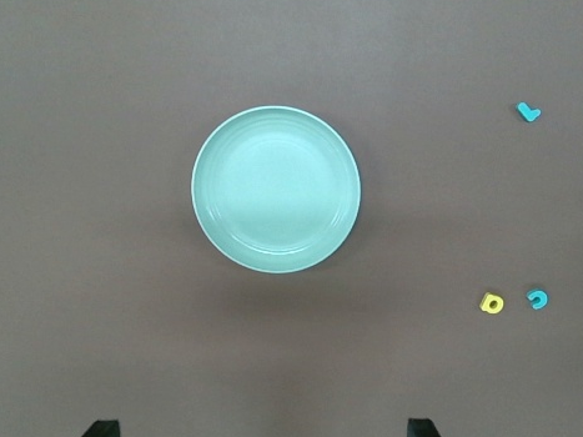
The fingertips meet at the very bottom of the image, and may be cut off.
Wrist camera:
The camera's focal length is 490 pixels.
**Question:** Estimate how much forward motion is left before the fingertips come level with the green plate seen at 276,187.
(a) 43.2 cm
(b) 91.5 cm
(c) 193.7 cm
**Answer:** a

**Question:** I'm the arm. In my wrist camera, how far is the green plate seen at 276,187 above or below where I'm pointing?
(a) up by 9.5 cm
(b) down by 9.5 cm
**Answer:** a

